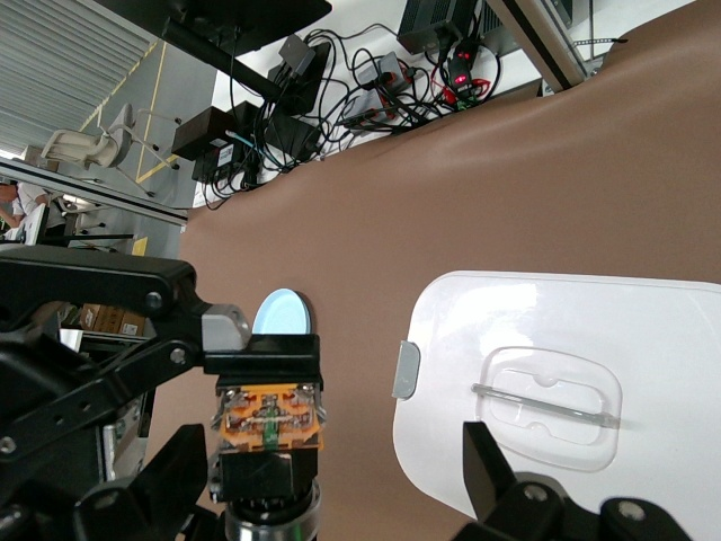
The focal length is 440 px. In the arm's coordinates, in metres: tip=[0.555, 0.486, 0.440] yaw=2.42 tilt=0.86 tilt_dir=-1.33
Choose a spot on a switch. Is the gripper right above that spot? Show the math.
Switch: pixel (269, 432)
Going straight down, the gripper lands at: (334, 430)
Offset right in the picture: about 0.002 m
Offset up in the picture: about 0.001 m
Picture right, in the arm's axes = (cos(yaw), sin(yaw)) = (cos(2.42), sin(2.42)) = (-0.751, 0.661)
Picture up, in the arm's axes = (-sin(yaw), cos(yaw)) = (-0.661, -0.751)
Move = offset right * picture right + offset up * picture up = 0.002 * (-0.751, 0.661) + 0.001 * (-0.661, -0.751) = (-0.002, 0.001) m
New position = tip + move = (0.555, 0.486) + (-0.002, 0.001) = (0.553, 0.487) m
Length of the move = sqrt((-0.002)^2 + 0.001^2) = 0.002 m
Lined up (within 0.02 m)? 0.002 < 0.02, so yes
